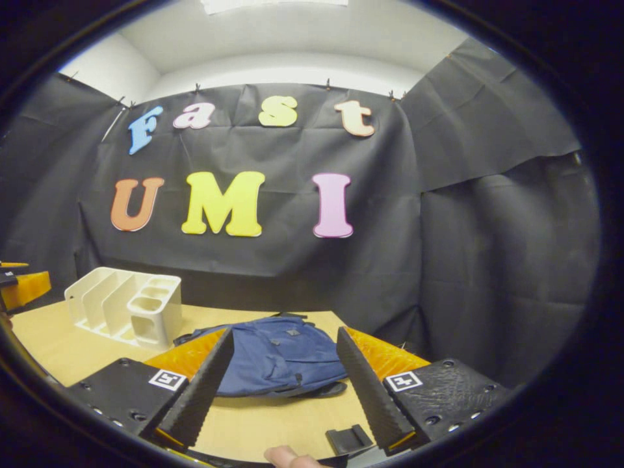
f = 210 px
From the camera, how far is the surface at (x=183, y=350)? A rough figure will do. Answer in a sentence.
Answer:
In this image, the depth of the surface at (x=183, y=350) is roughly 8 centimeters.
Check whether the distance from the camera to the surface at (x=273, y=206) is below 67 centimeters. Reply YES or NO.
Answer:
NO
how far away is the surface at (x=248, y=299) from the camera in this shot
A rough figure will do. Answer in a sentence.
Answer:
In this image, the depth of the surface at (x=248, y=299) is roughly 79 centimeters.
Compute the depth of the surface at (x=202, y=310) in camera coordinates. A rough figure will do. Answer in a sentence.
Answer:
Seen from the camera, the surface at (x=202, y=310) lies at a depth of 72 centimeters.
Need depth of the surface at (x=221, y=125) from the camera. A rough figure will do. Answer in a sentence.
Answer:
Looking through the camera, the surface at (x=221, y=125) is about 88 centimeters away.
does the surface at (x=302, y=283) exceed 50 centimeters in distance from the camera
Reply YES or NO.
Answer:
YES
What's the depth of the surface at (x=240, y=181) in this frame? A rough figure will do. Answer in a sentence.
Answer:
The distance from the camera to the surface at (x=240, y=181) is 84 centimeters.
